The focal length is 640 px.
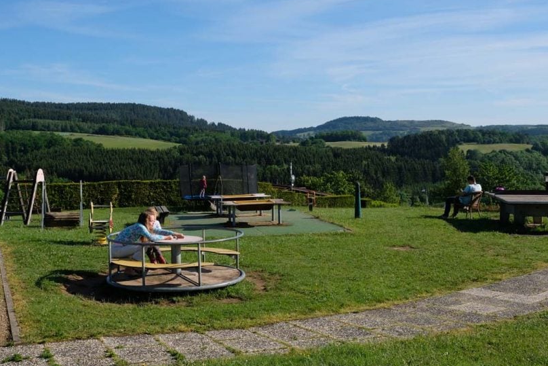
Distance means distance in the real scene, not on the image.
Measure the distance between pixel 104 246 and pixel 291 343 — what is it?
723cm

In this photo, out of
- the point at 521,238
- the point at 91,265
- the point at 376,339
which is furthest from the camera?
the point at 521,238

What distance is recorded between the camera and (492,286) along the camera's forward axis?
371 inches

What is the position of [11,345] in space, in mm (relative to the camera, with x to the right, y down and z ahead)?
(-2523, 1557, 6097)

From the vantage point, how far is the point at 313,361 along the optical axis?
542 cm

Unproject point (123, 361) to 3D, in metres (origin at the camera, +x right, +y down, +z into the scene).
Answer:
(-1.31, 1.56, 5.59)

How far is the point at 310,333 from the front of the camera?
270 inches

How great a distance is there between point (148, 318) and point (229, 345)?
4.79 ft

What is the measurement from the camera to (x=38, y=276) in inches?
370

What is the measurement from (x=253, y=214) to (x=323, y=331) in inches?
526

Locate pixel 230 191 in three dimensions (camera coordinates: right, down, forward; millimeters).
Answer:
(-1590, 326, 23649)

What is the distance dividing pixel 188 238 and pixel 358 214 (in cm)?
1053

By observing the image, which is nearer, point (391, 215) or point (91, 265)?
point (91, 265)

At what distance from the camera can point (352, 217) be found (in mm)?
19456

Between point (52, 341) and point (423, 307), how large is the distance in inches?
177

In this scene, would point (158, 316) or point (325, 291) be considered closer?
point (158, 316)

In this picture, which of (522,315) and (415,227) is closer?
(522,315)

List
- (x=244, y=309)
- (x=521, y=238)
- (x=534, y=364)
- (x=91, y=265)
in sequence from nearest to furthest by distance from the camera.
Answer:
(x=534, y=364)
(x=244, y=309)
(x=91, y=265)
(x=521, y=238)

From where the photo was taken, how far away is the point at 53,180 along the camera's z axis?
65.6 meters

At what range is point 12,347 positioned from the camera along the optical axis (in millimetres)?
6044

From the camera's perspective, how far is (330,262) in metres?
11.4

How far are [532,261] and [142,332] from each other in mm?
7652

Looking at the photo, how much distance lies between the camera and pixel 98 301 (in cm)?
842
